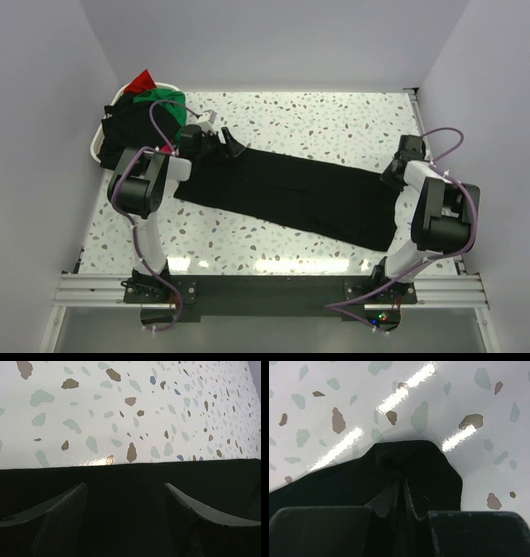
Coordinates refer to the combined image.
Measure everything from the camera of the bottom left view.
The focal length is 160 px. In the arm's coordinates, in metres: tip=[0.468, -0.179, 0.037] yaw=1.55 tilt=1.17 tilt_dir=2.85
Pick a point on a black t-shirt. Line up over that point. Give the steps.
Black t-shirt: pixel (228, 479)
Spot straight below the gripper: (111, 488)
Gap right in the image ≈ 0.256 m
Gap up in the image ≈ 0.026 m
Image right, in the arm's axes = (cos(yaw), sin(yaw)) = (cos(1.55), sin(1.55)) = (0.021, 1.000)
Image up, in the arm's axes = (-sin(yaw), cos(yaw)) = (-1.000, 0.021)
Move = gap right × image right + gap up × image up = 0.256 × (0.021, 1.000) + 0.026 × (-1.000, 0.021) = (-0.021, 0.257) m
New position = tip + move = (0.468, -0.179) + (-0.021, 0.257) = (0.447, 0.078) m
Distance to move = √((-0.021)² + 0.257²) = 0.258 m
Lined up already (within 0.02 m)? 0.258 ≥ 0.02, so no
